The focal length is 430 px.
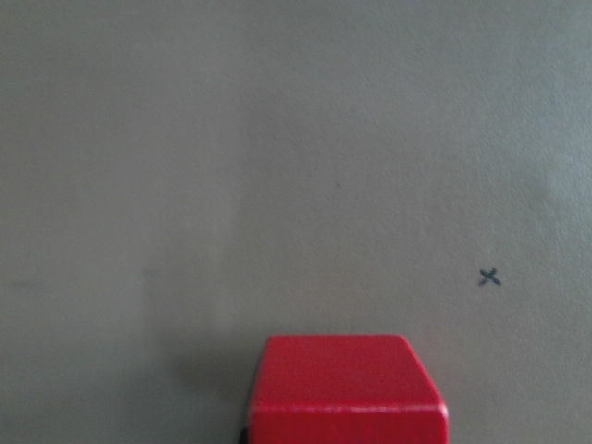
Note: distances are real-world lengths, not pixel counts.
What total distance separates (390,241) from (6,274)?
0.159m

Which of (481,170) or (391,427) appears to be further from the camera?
(481,170)

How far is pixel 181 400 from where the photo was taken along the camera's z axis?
0.180 m

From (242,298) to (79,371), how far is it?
0.253 ft

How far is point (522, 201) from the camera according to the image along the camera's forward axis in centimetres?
16.8

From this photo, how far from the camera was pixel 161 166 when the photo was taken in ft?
0.564

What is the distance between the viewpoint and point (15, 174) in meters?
0.174

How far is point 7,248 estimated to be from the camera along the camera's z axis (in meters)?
0.177

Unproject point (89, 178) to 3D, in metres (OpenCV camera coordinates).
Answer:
(-0.084, -0.017, 0.173)

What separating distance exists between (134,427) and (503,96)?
0.203 meters

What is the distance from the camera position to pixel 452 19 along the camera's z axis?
163 mm

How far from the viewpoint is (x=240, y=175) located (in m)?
0.171

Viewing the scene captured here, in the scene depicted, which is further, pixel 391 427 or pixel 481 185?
pixel 481 185

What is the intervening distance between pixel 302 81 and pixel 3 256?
14.3cm

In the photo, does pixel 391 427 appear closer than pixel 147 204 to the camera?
Yes

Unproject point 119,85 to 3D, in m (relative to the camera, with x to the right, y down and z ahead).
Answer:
(-0.070, -0.054, 0.170)

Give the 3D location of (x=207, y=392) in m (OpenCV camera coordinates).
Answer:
(-0.038, 0.072, 0.180)

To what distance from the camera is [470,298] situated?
0.173 meters

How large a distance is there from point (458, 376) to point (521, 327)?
32 mm

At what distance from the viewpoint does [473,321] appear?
0.173 meters

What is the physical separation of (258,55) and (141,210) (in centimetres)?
7.7
